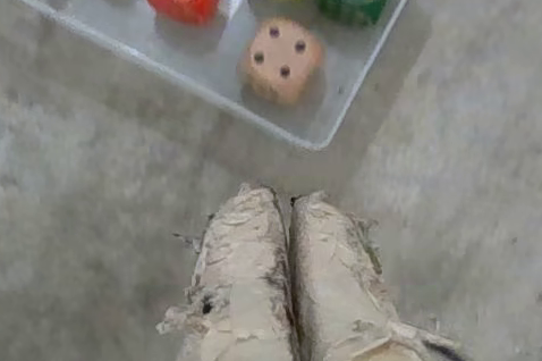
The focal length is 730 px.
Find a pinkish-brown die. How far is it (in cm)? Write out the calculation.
Position in the image: (287, 51)
Edges: (263, 97), (300, 25)
Size in pixels = √((300 − 263)² + (97 − 25)²) = 81 px
Physical size ≈ 5.6 cm
Depth = focal length × physical size ÷ size in pixels = 730 × 5.6 ÷ 81 = 50.5 cm
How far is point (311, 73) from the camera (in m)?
0.53
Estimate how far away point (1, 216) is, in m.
0.58
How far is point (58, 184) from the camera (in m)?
0.58
